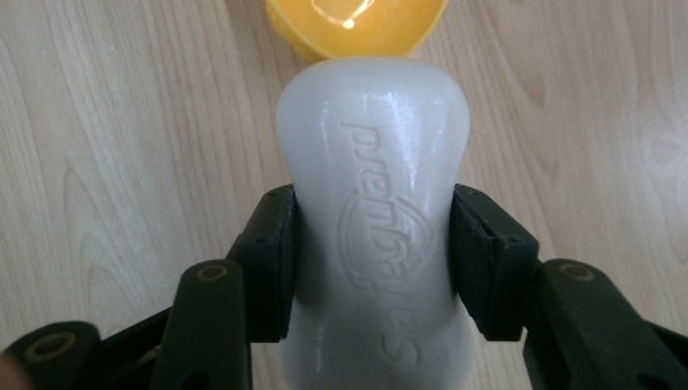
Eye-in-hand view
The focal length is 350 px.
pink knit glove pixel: No pink knit glove in this image.
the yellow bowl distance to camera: 15cm.
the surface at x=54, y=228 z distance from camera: 16cm.
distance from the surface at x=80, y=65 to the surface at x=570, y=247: 24cm.
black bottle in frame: Nope.
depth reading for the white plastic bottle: 8cm.
